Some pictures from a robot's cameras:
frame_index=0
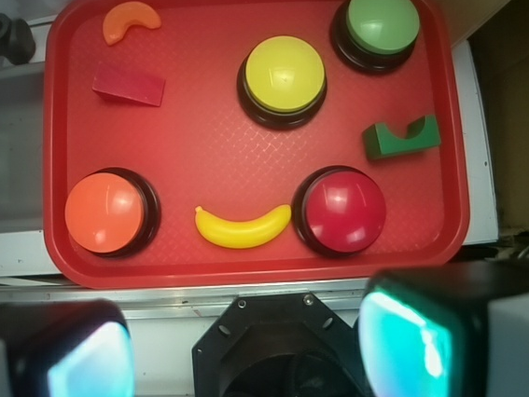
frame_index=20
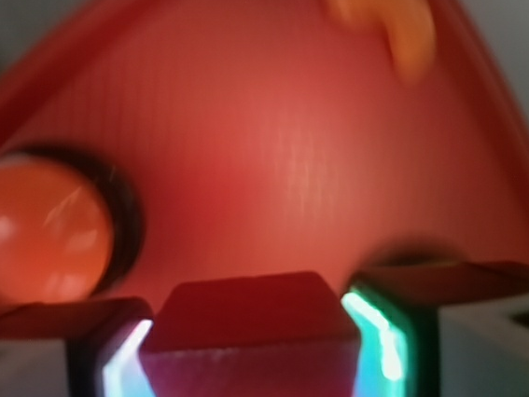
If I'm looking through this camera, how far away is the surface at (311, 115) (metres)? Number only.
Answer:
0.160
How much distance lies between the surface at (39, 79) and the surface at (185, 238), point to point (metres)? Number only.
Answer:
0.105
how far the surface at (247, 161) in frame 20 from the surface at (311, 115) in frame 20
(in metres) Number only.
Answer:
0.040
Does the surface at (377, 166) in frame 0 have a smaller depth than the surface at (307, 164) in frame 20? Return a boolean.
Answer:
False
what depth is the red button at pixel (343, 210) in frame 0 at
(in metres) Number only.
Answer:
0.264
